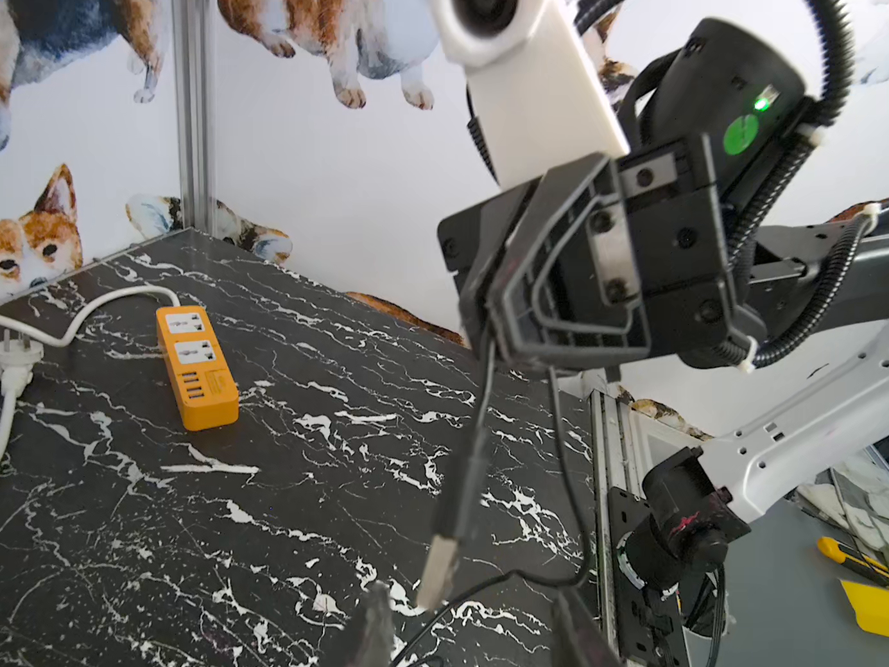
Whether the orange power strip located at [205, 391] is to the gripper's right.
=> Nope.
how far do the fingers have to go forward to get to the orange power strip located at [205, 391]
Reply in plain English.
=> Roughly 12.3 inches.
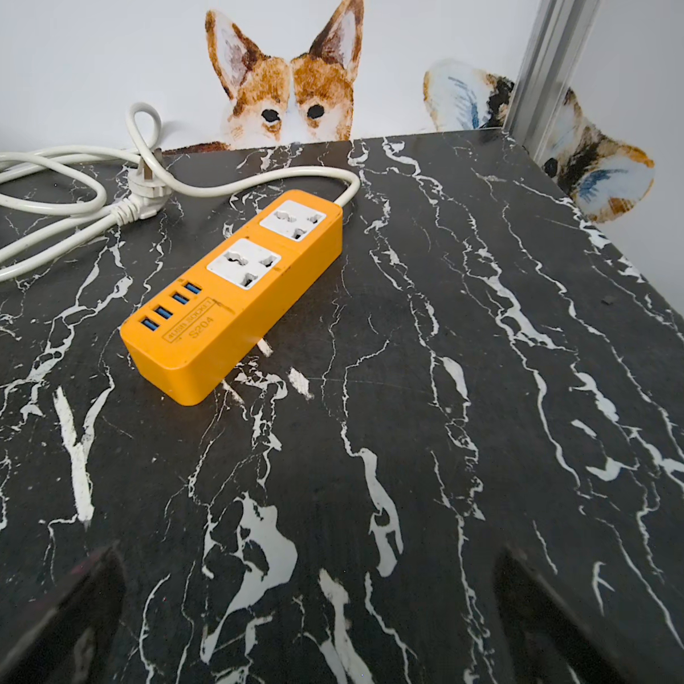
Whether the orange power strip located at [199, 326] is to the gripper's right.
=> Nope.
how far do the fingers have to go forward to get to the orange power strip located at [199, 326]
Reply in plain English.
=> Roughly 4.8 inches.
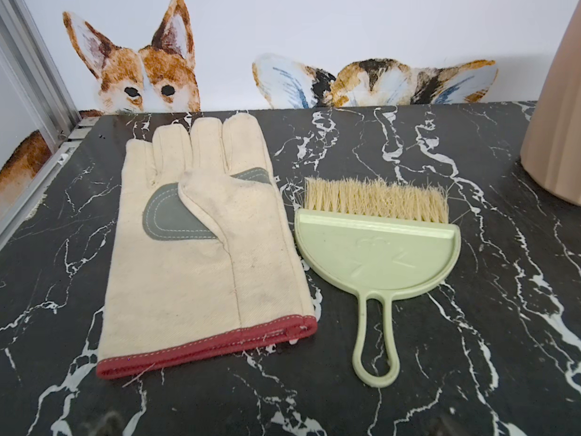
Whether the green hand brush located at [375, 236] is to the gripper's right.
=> Yep.
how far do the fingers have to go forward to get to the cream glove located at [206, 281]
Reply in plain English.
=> Roughly 4.6 inches.
